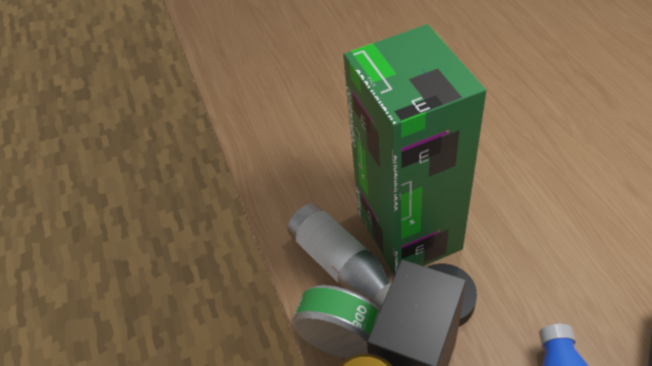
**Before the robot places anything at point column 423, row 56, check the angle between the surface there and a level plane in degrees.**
0 degrees

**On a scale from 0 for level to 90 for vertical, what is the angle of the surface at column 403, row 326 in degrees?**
0 degrees

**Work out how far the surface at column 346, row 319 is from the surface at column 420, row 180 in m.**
0.139 m

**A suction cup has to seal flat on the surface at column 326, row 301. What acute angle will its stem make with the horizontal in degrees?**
79 degrees

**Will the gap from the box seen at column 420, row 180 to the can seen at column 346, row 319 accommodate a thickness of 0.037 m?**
Yep

